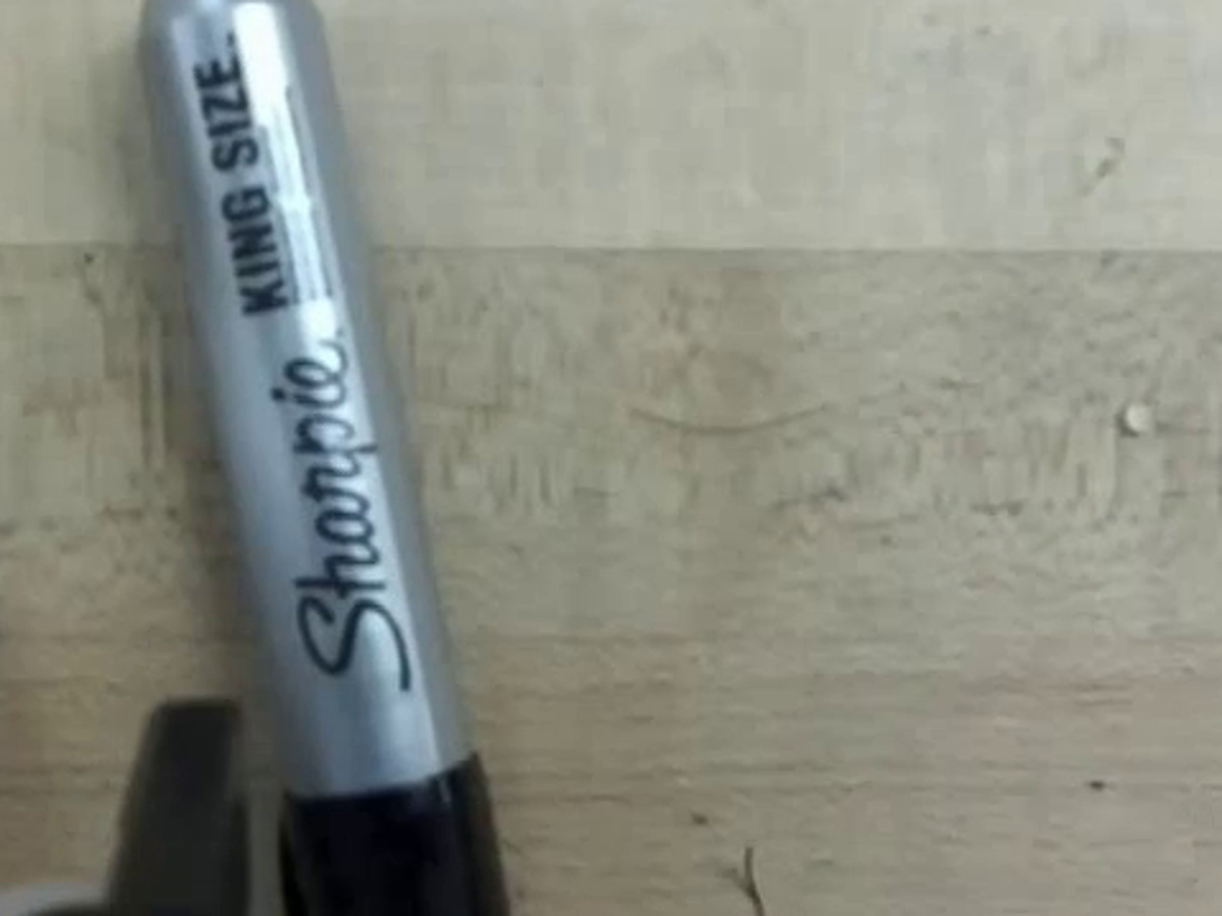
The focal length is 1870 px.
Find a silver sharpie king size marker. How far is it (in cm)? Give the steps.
Pixel: (389, 827)
Edges: (245, 559), (421, 528)
Size in pixels = sqrt((421 - 245)^2 + (559 - 528)^2) = 179 px
Real size ≈ 1.9 cm
Depth = focal length * real size / size in pixels = 1870 * 1.9 / 179 = 19.8 cm
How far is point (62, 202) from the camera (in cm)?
21.8
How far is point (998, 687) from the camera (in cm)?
22.5
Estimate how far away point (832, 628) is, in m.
0.22
